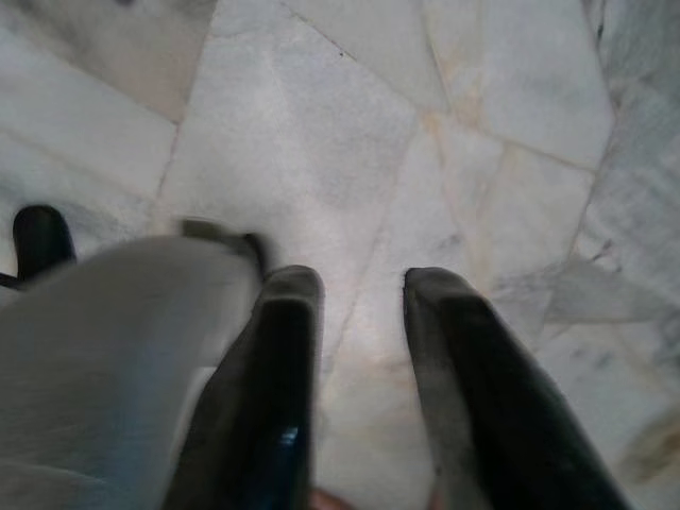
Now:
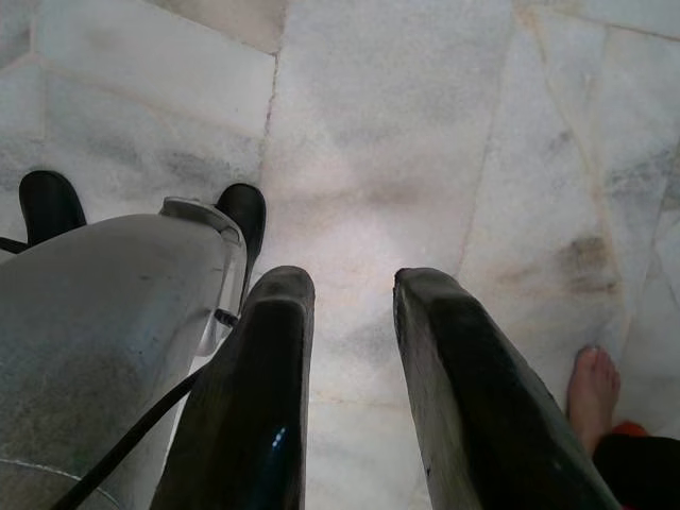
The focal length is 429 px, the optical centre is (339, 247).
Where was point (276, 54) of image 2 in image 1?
[178, 123]
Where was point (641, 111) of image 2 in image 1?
[532, 225]
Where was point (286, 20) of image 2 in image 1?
[191, 93]
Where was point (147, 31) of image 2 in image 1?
[52, 83]
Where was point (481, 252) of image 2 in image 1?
[360, 338]
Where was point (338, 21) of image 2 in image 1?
[243, 101]
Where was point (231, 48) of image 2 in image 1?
[133, 111]
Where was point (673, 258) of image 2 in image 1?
[552, 369]
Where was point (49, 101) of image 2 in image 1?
out of view
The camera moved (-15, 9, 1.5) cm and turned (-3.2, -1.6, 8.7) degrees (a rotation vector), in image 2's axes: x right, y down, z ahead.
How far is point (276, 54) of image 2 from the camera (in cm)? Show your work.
Match in image 1: (178, 123)
Lens distortion: small
Without the rotation = (178, 123) rotated by (3.2, 1.6, -8.7) degrees = (170, 123)
Parallax in x = 170 − 276 = -106 px
Pixels from centre = 170 − 339 = -169 px
Depth = (focal length × move right − pixels from centre × move ahead) ÷ parallax = (429 × (-15) − (-169) × 1.5) ÷ (-106) = (-6435 − (-253.5)) ÷ (-106) = -6181.5 ÷ (-106) = 58.3 cm
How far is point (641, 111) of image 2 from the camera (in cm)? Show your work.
Match in image 1: (532, 225)
Lens distortion: small
Without the rotation = (532, 225) rotated by (3.2, 1.6, -8.7) degrees = (540, 170)
Parallax in x = 540 − 641 = -101 px
Pixels from centre = 540 − 339 = 201 px
Depth = (focal length × move right − pixels from centre × move ahead) ÷ parallax = (429 × (-15) − 201 × 1.5) ÷ (-101) = (-6435 − 301.5) ÷ (-101) = -6736.5 ÷ (-101) = 66.7 cm
